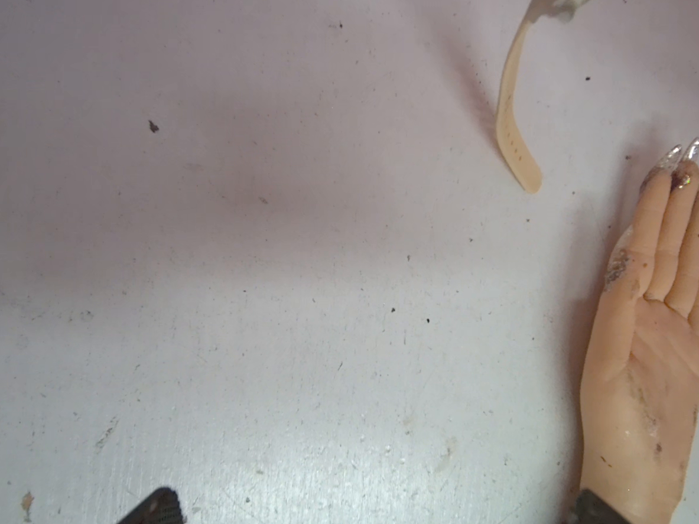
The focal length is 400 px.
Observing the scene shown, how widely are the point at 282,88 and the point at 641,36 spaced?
20.9cm

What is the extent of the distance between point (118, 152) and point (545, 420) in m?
0.238

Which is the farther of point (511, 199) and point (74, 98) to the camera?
point (511, 199)

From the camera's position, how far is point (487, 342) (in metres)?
0.201

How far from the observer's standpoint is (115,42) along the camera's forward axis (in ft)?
0.507

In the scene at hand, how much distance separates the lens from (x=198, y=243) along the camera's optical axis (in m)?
0.163

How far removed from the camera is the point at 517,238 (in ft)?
0.672

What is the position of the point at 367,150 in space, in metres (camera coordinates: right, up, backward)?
(0.009, 0.046, -0.181)

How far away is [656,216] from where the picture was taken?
0.674 feet

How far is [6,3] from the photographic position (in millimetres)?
146

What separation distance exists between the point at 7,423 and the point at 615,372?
26.7cm

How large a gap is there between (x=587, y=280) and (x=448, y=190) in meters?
0.101

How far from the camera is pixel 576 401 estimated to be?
0.719 ft

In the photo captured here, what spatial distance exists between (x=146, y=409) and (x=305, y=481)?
0.243 feet

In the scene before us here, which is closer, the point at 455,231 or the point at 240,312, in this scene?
the point at 240,312

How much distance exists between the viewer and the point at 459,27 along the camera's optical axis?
0.633 ft

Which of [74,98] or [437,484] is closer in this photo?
[74,98]

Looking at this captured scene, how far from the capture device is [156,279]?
0.521 ft

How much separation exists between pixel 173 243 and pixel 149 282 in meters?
0.017

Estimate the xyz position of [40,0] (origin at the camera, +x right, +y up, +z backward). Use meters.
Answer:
(-0.107, 0.085, -0.148)

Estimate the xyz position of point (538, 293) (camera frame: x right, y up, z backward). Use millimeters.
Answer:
(103, -16, -210)
